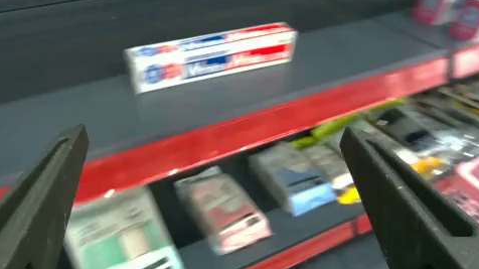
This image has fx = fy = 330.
In the real world, the longest dimension of the toothpaste box at pixel (175,62) is about 0.207m.
